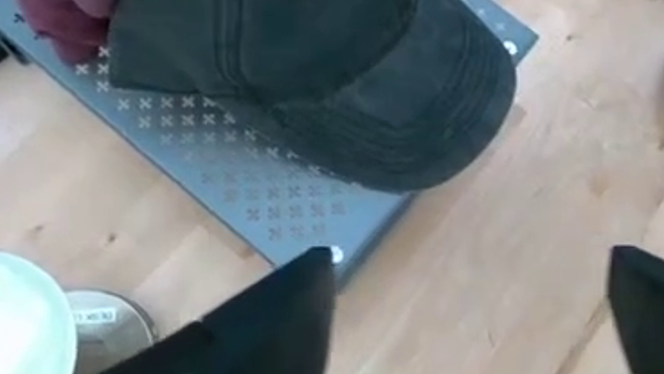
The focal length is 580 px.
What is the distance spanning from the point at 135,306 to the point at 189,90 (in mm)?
178

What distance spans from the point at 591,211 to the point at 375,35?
282 mm

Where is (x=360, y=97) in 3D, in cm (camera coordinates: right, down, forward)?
(1.5, -4.5, 29.2)

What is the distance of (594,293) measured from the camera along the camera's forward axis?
0.444 m

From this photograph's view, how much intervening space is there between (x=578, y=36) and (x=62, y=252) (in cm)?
46.3

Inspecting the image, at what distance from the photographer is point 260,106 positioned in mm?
295

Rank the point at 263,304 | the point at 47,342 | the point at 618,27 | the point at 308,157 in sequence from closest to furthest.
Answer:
the point at 263,304
the point at 47,342
the point at 308,157
the point at 618,27

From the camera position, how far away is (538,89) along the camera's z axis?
0.496m

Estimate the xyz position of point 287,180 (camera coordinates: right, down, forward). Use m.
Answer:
(-0.024, -0.004, 0.329)

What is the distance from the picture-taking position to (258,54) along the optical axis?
27.4 cm

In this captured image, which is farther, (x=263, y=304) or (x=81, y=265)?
(x=81, y=265)

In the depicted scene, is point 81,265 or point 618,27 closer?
point 81,265

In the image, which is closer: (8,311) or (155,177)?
(8,311)

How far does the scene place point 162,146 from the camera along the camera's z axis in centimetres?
33.5

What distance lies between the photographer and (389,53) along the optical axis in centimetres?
29.1

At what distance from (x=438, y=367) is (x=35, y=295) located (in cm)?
26.9

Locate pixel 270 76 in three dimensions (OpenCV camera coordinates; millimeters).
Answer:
(-28, -53, 281)

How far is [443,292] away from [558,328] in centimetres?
9.5

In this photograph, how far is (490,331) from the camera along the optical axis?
1.424 feet

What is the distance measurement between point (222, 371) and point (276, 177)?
26.6 centimetres

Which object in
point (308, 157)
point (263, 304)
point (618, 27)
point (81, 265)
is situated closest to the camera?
point (263, 304)

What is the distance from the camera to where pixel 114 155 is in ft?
1.532

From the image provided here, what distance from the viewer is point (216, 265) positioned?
17.45 inches
